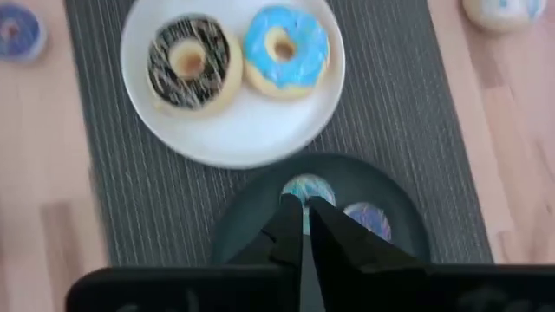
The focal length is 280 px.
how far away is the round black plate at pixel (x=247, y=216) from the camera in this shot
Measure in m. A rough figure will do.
0.25 m.

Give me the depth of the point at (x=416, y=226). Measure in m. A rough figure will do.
0.25 m.

